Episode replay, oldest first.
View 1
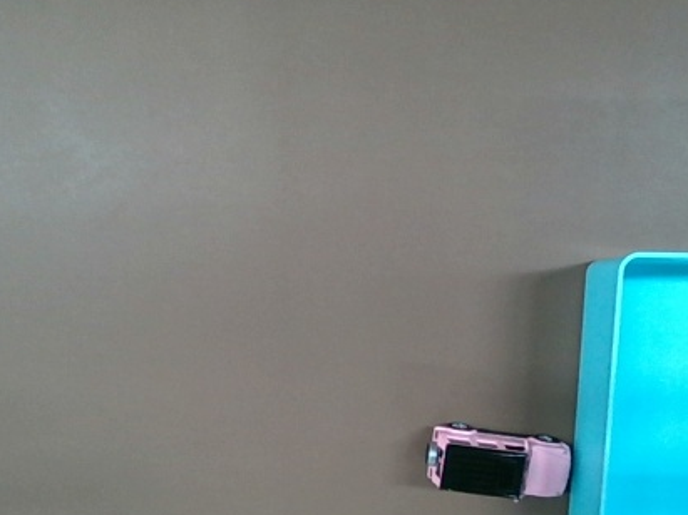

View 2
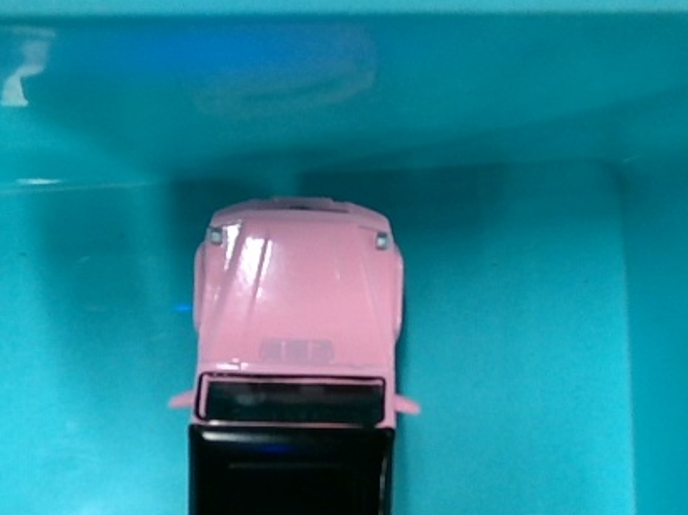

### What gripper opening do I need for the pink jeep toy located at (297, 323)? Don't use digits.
Five centimetres.

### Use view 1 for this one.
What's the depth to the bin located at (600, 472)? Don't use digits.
Fifty-two centimetres.

